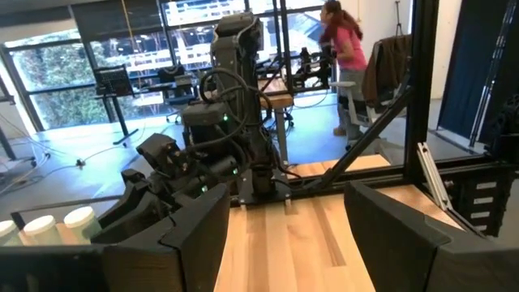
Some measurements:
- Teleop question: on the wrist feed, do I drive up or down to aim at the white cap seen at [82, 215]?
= down
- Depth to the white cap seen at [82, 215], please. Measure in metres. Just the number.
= 0.302
